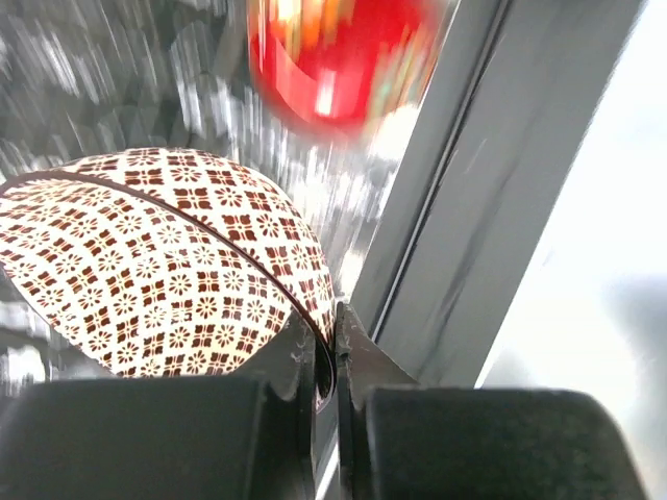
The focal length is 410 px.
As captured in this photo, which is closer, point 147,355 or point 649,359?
point 147,355

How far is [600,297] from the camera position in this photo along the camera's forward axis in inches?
16.44

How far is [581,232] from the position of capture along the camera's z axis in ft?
1.293

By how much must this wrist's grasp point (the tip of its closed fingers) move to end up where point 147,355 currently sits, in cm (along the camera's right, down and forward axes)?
(-7.4, 2.2, 1.4)

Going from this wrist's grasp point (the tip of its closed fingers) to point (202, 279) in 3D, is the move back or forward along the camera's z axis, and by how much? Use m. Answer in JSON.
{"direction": "forward", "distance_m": 0.021}

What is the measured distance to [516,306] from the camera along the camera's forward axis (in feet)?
1.356

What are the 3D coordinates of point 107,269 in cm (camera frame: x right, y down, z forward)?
(-8.8, 0.6, 15.6)

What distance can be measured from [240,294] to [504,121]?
298 mm

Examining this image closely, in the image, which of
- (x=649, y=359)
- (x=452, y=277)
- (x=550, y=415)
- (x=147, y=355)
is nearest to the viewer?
(x=550, y=415)

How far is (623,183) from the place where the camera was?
1.252 feet

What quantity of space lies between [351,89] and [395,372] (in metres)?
0.299

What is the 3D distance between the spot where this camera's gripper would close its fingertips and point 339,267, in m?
0.243

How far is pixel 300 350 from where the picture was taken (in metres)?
0.095

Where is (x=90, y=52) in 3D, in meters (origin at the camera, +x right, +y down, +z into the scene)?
(-0.197, -0.162, 0.323)

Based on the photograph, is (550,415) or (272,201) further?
(272,201)

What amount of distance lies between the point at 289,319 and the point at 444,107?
0.301 metres

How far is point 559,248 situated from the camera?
15.64 inches

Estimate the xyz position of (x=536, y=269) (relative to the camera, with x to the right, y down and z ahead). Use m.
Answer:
(0.200, 0.015, 0.402)

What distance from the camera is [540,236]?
0.391m

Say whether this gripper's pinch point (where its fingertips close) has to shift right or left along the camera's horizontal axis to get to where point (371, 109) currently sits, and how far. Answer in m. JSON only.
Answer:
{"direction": "right", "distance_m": 0.032}

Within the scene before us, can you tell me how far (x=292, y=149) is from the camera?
0.356 metres

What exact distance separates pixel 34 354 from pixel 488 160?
1.560ft

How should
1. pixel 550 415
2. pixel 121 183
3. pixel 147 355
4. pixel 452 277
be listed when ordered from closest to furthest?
pixel 550 415, pixel 121 183, pixel 147 355, pixel 452 277

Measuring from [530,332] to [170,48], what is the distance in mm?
433

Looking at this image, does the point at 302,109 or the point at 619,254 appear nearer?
the point at 302,109

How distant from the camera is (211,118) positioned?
1.129 feet

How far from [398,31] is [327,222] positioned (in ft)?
0.557
